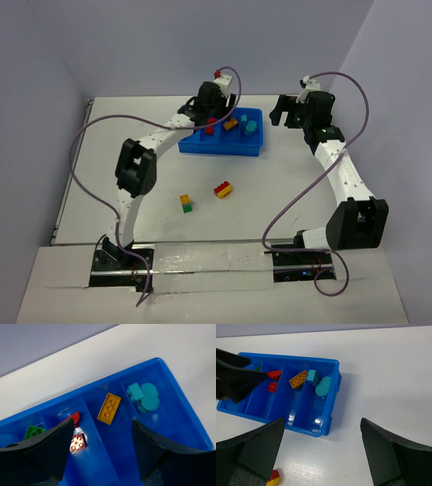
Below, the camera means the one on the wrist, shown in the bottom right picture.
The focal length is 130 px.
**Question:** What advance is still needed to bring the fingertips level with the tray at (322, 425)? Round it.
**Answer:** ~0.08 m

